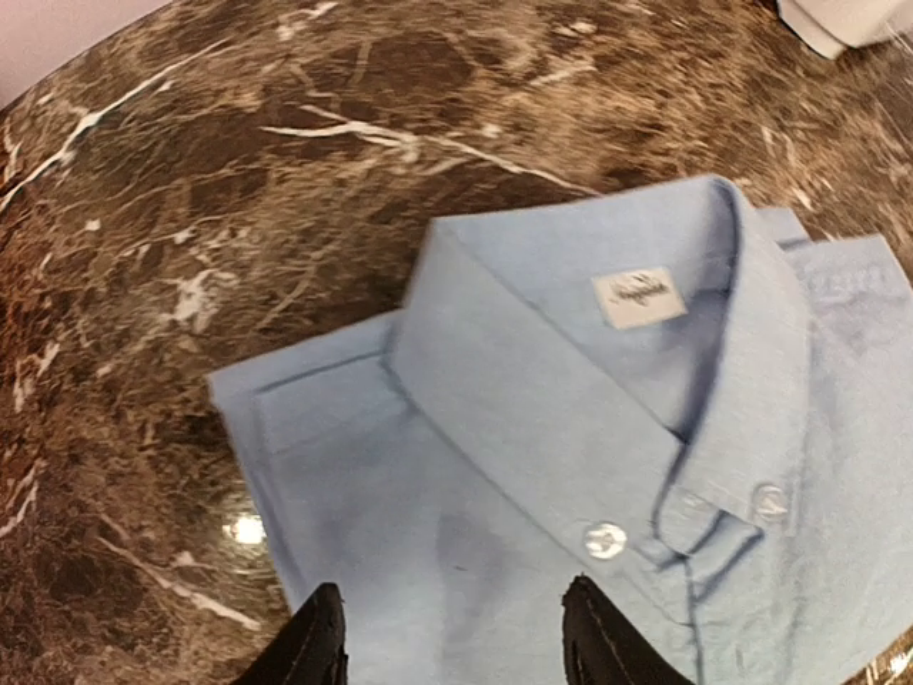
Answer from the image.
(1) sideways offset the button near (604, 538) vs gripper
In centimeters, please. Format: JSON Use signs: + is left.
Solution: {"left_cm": -4.9}
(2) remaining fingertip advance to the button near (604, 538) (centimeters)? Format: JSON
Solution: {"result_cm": 4.4}
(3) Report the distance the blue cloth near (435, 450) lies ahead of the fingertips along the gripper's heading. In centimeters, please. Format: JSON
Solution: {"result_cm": 6.1}
